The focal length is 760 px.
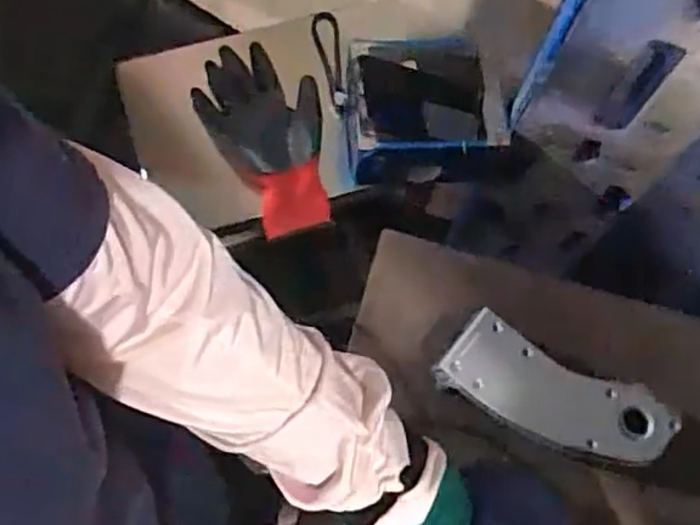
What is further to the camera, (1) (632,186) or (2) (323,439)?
(1) (632,186)

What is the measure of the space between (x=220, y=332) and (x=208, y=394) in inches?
1.39

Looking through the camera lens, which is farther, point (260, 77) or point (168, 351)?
point (260, 77)

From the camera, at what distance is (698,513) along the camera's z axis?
62.7cm

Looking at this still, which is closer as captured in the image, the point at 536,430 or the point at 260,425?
the point at 260,425

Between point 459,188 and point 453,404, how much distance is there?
0.286 meters

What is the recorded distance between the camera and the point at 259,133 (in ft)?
2.660

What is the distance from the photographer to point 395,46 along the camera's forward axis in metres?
0.778

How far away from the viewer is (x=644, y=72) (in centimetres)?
63.5

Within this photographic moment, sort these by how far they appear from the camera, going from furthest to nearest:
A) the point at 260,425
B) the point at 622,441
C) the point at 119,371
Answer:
the point at 622,441, the point at 260,425, the point at 119,371

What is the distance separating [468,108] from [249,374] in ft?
1.758

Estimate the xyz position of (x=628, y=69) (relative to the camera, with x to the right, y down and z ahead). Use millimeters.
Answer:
(230, -159, 647)

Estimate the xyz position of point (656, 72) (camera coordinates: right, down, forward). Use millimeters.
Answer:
(246, -153, 628)

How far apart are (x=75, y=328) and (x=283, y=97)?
1.792 feet

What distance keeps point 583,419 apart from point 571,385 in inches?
1.07

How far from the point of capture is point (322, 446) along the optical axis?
15.63 inches

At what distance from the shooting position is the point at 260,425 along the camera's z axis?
1.271 feet

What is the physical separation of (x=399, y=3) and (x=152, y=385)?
642mm

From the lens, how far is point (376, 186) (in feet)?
2.741

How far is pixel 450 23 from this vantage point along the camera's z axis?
89.8 centimetres

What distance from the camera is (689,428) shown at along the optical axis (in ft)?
2.120

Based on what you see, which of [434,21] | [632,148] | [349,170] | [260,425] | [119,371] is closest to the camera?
[119,371]

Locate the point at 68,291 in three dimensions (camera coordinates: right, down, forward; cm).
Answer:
(-11.4, 1.2, 30.2)
